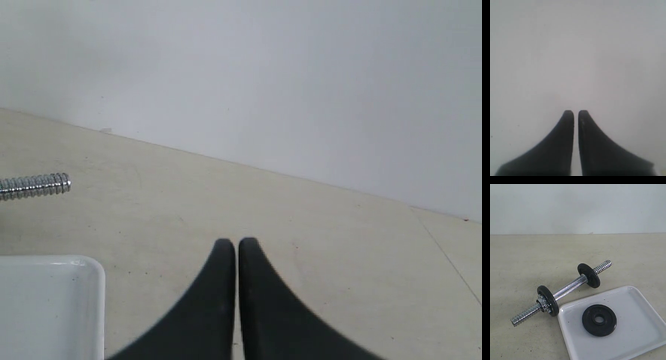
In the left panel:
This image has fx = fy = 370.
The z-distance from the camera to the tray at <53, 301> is thirteen inches.
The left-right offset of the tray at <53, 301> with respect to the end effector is seven inches left.
